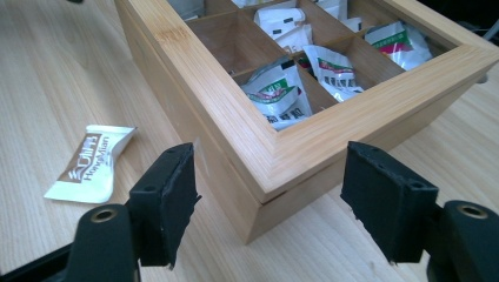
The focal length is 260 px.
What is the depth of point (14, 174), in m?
0.192
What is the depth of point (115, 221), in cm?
6.1
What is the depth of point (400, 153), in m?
0.238
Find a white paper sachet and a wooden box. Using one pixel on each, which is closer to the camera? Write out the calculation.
White paper sachet: at (84, 183), depth ≈ 18.4 cm
Wooden box: at (268, 168), depth ≈ 11.3 cm
Compare the depths: 11.3 < 18.4
Closer to the camera: wooden box
